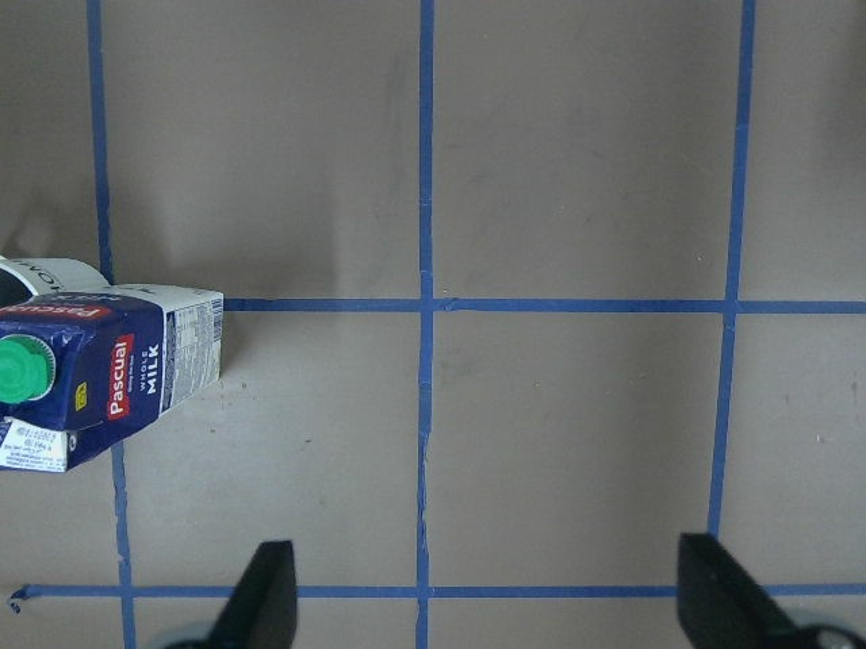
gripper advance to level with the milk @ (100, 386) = 6.3 in
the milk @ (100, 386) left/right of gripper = left
